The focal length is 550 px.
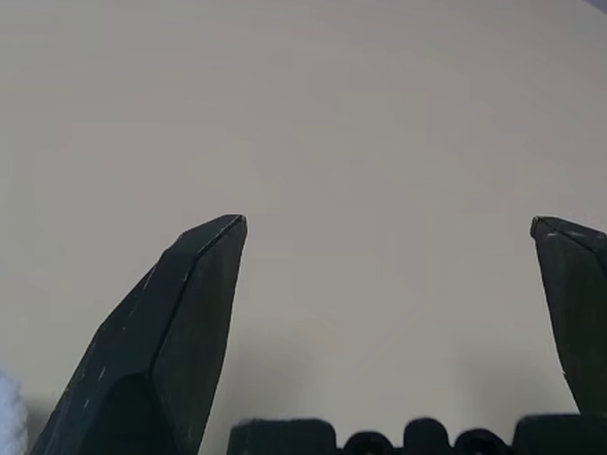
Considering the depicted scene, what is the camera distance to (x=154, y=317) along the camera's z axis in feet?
0.29

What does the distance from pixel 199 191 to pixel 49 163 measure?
65mm

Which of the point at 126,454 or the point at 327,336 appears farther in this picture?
the point at 327,336

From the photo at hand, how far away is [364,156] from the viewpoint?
29.0 centimetres

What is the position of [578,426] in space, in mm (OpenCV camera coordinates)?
(33, 24, 67)

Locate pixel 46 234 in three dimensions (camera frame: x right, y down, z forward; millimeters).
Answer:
(-92, 2, 203)

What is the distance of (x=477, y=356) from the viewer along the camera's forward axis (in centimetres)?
18.9

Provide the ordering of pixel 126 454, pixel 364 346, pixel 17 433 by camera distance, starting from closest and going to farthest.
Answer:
1. pixel 126 454
2. pixel 17 433
3. pixel 364 346

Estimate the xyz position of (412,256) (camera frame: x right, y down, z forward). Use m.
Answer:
(0.045, 0.012, 0.227)

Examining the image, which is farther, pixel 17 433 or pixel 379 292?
pixel 379 292

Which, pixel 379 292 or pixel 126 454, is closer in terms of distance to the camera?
pixel 126 454

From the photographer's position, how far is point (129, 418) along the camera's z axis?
8.0 centimetres

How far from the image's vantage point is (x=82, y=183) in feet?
0.76

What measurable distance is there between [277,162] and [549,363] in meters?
0.15

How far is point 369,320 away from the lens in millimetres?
195

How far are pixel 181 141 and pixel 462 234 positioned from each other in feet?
0.47

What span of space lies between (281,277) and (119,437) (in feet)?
0.42

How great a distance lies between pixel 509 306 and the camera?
21.2 centimetres

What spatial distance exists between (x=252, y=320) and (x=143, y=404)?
0.345 ft

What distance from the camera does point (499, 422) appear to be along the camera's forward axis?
0.17 meters

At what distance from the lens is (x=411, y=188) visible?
271 millimetres

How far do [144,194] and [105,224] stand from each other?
1.00 inches

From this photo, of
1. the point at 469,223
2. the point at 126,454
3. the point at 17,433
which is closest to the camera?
the point at 126,454
